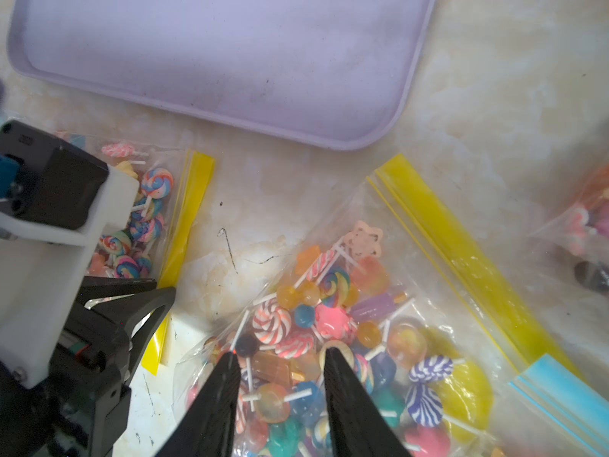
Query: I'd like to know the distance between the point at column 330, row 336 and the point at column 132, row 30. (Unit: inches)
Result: 11.5in
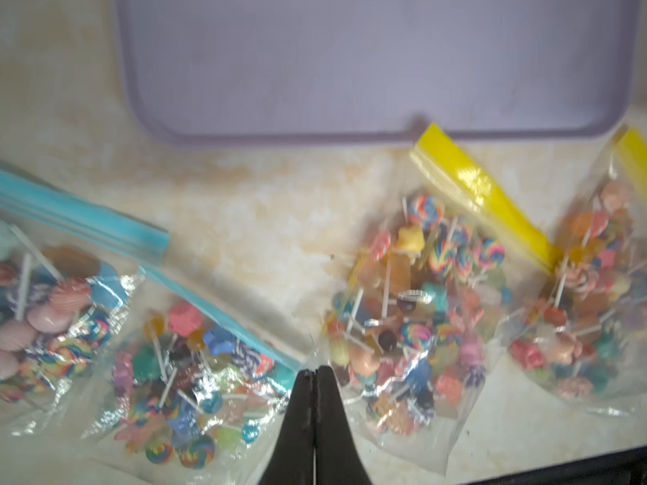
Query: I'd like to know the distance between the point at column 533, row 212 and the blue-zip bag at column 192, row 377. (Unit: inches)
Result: 12.0in
